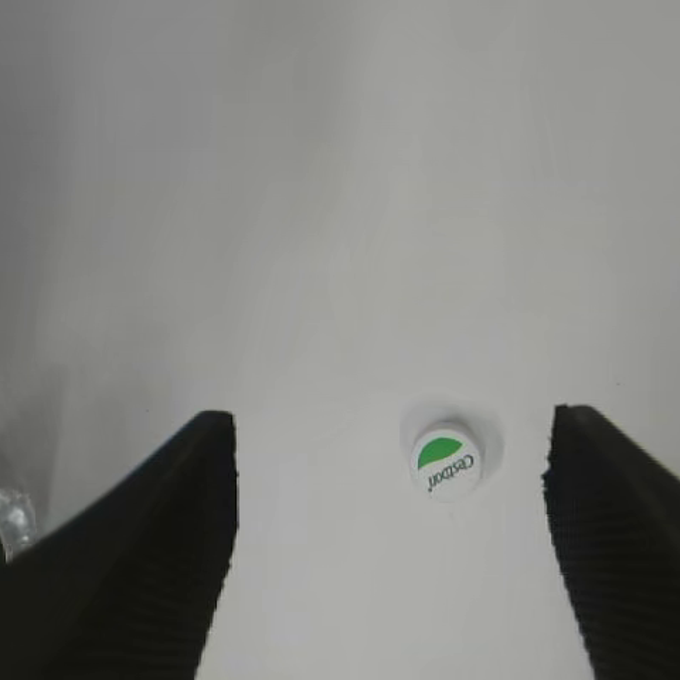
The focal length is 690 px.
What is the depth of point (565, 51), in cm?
29.3
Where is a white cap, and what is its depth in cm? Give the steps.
Pixel: (446, 459)
Endpoints: (425, 431), (467, 493)
Size in the image = sqrt((467 - 425)^2 + (493 - 431)^2) = 75 px
Real size ≈ 3.1 cm
Depth = focal length * real size / size in the image = 690 * 3.1 / 75 = 28.5 cm
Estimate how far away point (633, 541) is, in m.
0.086
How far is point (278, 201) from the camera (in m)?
0.308
